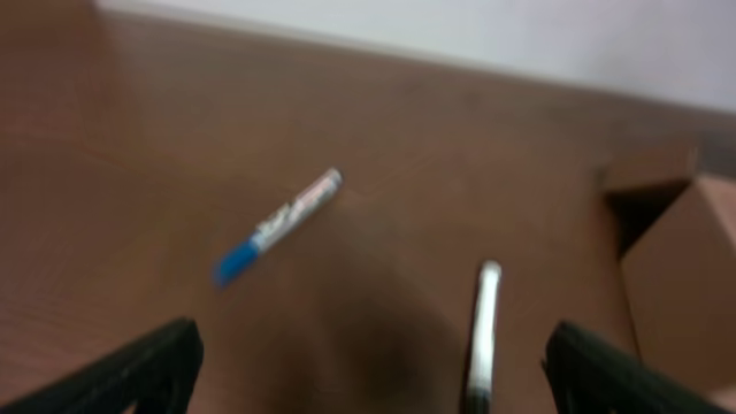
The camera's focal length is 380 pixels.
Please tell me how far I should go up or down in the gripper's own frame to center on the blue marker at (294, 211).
Down: 70 mm

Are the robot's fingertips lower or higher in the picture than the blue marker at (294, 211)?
Lower

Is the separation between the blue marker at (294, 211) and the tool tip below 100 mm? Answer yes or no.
No

